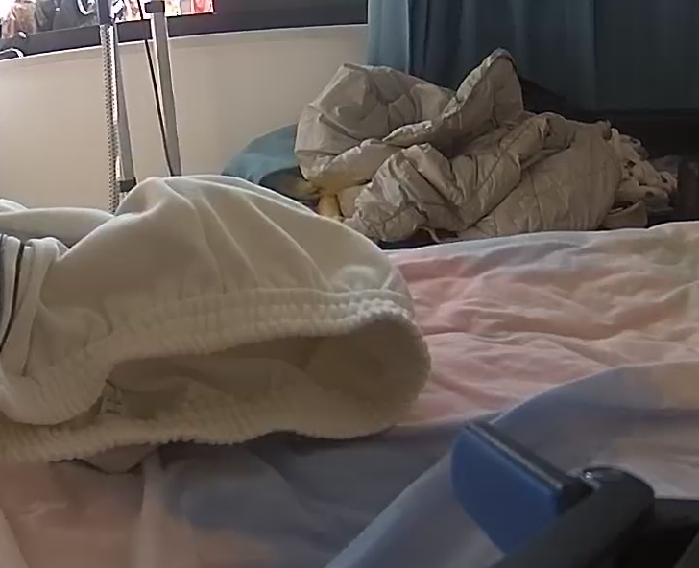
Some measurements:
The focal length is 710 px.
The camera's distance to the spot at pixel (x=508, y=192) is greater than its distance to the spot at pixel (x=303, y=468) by 2.9 feet.
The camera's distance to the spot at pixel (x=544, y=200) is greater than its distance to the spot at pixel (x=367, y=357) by 2.8 feet.
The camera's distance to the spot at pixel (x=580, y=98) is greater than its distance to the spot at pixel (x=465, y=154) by 1.2 feet.
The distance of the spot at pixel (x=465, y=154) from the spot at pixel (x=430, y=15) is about 1.6 feet.
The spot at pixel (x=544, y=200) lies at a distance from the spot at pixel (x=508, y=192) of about 0.2 feet.
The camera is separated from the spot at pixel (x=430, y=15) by 5.3 feet.
